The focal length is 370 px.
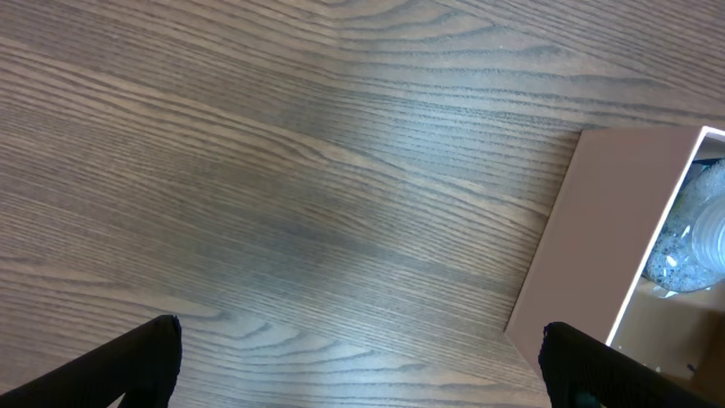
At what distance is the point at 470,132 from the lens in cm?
28.8

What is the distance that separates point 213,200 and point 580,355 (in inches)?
10.72

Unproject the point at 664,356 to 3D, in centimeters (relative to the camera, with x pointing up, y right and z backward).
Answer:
(-13.6, 26.9, -32.7)

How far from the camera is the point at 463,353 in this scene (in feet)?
1.060

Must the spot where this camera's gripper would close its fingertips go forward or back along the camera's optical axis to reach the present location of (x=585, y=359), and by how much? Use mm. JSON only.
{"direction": "back", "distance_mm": 18}

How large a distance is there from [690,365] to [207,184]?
1.482ft

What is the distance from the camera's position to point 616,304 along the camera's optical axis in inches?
8.30

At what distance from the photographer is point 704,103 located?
290 mm

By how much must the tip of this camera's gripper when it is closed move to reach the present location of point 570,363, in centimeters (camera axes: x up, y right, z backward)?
(-0.2, 4.7, 1.3)

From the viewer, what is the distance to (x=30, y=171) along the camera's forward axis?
0.927 feet

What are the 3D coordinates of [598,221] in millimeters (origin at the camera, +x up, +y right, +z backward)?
(-11, 157, -245)

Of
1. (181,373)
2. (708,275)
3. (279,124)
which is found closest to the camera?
(708,275)

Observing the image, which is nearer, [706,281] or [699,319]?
[706,281]

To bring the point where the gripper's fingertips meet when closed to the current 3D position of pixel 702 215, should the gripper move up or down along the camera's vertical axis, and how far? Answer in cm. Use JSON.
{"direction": "up", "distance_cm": 2.8}

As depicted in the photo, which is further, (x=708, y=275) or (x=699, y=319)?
(x=699, y=319)

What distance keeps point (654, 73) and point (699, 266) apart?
0.169 meters

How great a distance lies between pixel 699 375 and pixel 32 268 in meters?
0.582

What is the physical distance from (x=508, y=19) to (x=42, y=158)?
371mm

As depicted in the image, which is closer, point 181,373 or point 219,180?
point 219,180

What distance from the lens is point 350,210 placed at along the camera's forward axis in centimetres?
29.6

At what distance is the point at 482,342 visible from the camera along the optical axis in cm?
32.2

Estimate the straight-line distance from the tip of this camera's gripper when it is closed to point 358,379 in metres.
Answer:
0.259

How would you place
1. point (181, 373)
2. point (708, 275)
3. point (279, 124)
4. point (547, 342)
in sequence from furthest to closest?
point (181, 373) > point (279, 124) > point (708, 275) > point (547, 342)

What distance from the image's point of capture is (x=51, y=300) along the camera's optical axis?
11.90 inches

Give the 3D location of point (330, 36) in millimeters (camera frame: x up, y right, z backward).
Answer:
(125, -25, -272)

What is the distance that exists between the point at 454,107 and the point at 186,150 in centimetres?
21.0

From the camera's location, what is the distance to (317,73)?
276 mm
